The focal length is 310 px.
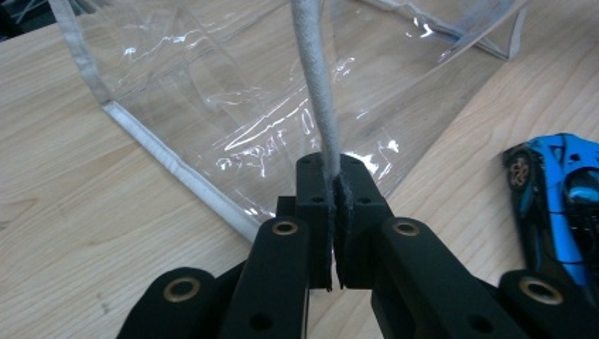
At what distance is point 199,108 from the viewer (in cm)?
22.4

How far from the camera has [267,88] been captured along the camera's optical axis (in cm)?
23.2

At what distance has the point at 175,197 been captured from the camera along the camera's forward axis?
185 mm

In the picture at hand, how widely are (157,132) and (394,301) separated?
19.8 cm

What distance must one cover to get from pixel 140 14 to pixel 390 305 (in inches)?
13.13

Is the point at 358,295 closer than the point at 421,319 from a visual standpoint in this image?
No

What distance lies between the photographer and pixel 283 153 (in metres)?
0.199

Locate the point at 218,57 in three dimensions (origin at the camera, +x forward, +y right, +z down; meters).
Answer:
(0.254, -0.068, -0.094)

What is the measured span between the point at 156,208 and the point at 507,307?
6.93 inches

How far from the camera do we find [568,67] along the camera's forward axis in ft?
0.787

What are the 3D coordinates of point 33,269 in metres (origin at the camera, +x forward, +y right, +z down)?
(0.163, -0.143, 0.053)

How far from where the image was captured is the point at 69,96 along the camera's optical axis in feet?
0.782

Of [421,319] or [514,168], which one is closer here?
[421,319]

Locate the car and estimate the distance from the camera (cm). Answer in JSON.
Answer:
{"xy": [558, 205], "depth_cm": 15.0}

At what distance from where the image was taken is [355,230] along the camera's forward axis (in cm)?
8.0

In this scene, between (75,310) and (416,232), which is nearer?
(416,232)

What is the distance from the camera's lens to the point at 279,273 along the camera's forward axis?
6.1 cm

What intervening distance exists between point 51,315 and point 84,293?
1.6 centimetres
